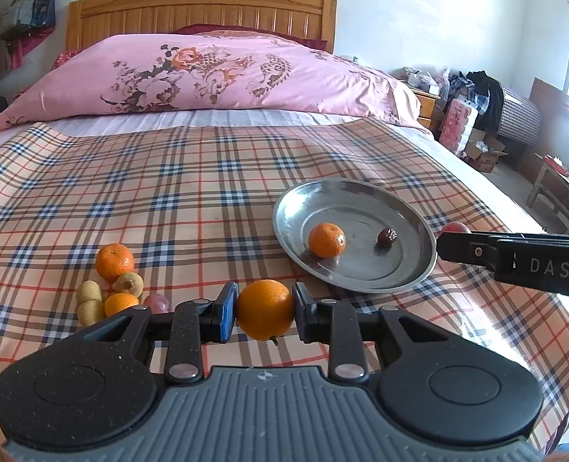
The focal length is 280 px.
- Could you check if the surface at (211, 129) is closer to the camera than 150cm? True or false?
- true
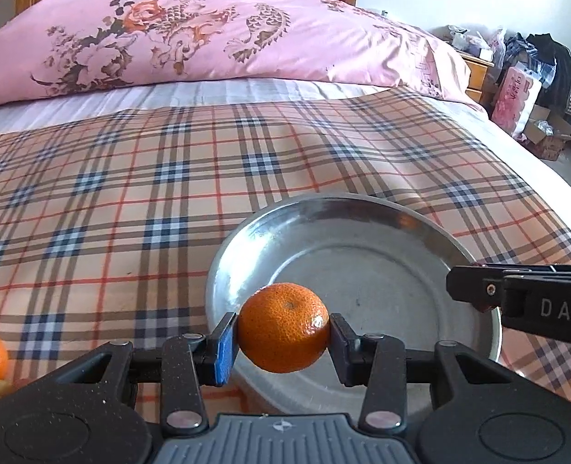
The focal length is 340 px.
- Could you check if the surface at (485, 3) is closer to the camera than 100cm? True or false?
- false
